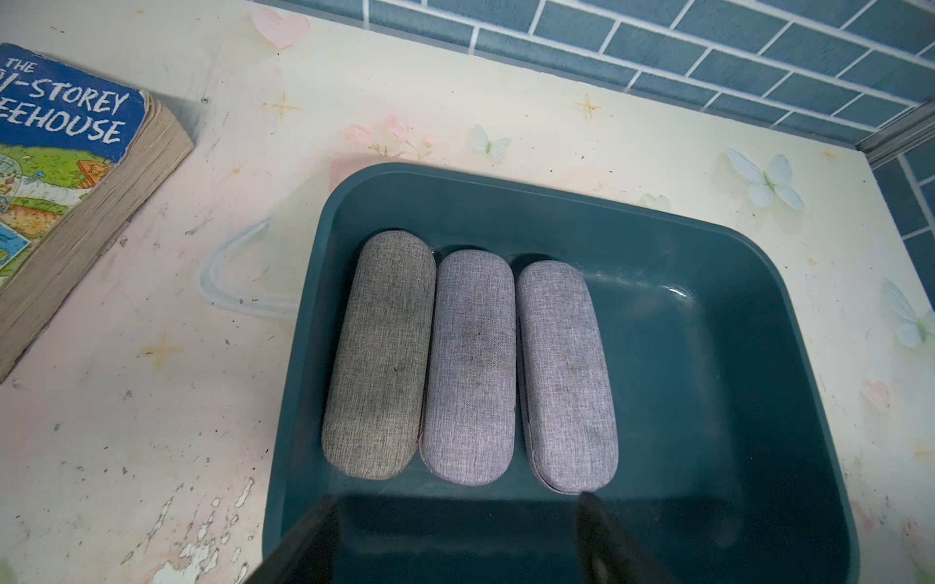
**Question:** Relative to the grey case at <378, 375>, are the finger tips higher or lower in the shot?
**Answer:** lower

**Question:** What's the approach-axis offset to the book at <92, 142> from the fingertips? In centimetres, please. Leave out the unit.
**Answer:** 17.9

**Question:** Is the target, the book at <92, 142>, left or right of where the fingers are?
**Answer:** left

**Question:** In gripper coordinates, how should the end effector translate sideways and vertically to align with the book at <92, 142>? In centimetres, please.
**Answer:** left by 24.3, then up by 8.2

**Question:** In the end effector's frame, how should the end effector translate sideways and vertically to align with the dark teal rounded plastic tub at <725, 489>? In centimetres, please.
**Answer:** right by 21.4, then down by 15.0

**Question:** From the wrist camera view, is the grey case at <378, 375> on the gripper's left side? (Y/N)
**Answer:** Y

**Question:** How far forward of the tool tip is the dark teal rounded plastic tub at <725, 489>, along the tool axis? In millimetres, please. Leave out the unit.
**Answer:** 109

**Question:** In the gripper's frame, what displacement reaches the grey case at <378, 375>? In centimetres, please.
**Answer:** left by 5.1, then down by 4.2, then forward by 10.6

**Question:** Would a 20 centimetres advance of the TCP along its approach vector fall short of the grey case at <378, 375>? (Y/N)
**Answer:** N

